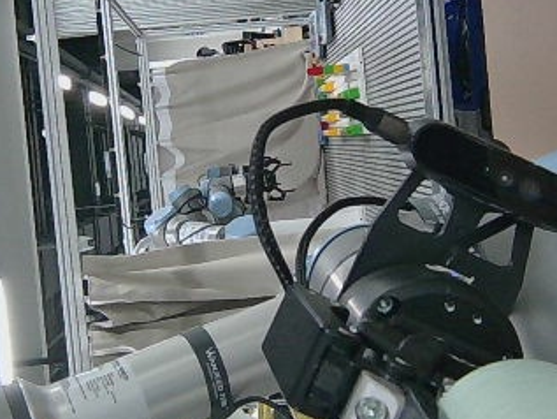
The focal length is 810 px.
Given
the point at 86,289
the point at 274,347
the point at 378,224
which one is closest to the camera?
the point at 274,347

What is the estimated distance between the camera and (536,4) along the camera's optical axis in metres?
1.15

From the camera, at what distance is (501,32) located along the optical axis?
131.2 centimetres

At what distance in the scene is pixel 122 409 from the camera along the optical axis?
576 mm

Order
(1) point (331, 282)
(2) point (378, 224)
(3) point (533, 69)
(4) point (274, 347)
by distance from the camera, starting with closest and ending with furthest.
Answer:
(4) point (274, 347)
(2) point (378, 224)
(1) point (331, 282)
(3) point (533, 69)

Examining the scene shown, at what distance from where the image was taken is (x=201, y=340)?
64.1 cm

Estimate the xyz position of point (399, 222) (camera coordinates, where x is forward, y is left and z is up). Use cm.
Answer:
(34.6, -5.1, -0.5)

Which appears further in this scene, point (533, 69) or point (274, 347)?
point (533, 69)

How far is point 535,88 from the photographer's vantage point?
1.20 metres

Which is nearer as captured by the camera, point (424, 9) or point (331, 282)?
point (331, 282)

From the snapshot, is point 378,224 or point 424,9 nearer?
point 378,224

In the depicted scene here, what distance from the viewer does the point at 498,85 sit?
4.468ft

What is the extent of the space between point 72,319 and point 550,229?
1676 mm

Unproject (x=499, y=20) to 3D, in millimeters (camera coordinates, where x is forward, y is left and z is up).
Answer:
(1315, -362, 309)

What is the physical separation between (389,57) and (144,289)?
98.5cm

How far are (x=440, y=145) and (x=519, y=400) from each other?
0.358 ft

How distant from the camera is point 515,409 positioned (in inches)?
9.34

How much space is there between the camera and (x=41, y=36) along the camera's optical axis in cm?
189.8

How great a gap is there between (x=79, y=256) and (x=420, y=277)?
5.462 feet

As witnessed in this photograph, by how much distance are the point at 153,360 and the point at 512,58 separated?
0.88 m

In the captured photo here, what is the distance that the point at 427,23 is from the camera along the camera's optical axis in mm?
1995

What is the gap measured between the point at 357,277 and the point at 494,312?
5.9cm

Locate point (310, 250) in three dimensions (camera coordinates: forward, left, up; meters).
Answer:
(0.494, -0.019, -0.025)
